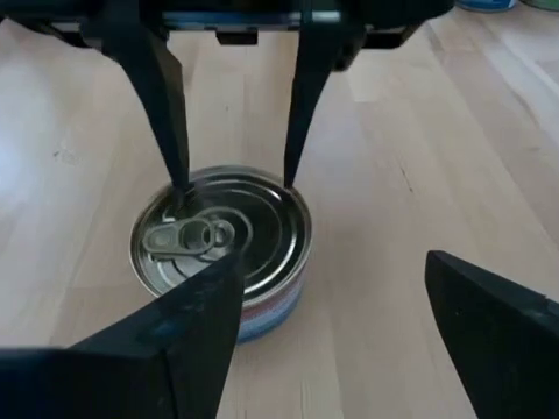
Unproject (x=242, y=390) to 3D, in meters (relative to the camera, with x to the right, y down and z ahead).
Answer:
(-0.017, 0.083, 0.174)

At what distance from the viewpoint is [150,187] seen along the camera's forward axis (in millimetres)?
261

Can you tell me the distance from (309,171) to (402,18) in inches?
4.96

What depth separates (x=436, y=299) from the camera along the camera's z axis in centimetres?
9.8

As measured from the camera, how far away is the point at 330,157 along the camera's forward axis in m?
0.274

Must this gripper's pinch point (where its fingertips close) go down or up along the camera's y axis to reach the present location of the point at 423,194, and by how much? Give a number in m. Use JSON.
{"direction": "up", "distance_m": 0.028}

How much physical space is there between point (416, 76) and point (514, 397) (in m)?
0.328

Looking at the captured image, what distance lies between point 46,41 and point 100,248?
305mm

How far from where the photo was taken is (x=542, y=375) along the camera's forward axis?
2.35 inches

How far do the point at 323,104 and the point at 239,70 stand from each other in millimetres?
95

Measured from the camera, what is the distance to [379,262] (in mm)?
215

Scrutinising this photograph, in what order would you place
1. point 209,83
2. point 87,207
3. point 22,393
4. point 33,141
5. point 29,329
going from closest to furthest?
point 22,393 < point 29,329 < point 87,207 < point 33,141 < point 209,83

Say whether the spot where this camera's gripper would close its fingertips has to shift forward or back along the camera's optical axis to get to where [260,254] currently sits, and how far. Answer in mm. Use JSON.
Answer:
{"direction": "forward", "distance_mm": 60}

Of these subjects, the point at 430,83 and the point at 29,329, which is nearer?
the point at 29,329

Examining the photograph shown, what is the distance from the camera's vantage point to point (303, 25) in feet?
0.512

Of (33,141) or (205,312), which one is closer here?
(205,312)

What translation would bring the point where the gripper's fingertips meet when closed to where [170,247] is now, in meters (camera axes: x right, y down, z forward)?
(-0.063, -0.001, 0.062)

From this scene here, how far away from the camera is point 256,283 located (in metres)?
0.160

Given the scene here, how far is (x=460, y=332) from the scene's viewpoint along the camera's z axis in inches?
3.35

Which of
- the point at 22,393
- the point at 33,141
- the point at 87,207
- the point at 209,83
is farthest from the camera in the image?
the point at 209,83

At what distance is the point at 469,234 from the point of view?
0.741 ft

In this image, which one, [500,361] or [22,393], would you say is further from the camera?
[500,361]

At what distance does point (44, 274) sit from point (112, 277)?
0.039 metres

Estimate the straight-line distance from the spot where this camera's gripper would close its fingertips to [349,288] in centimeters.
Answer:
10.3

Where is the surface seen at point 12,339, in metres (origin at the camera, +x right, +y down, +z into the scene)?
(-0.134, 0.065, 0.194)

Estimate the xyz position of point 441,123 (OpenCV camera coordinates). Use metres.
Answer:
(0.130, -0.069, 0.297)

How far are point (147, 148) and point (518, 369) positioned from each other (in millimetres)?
274
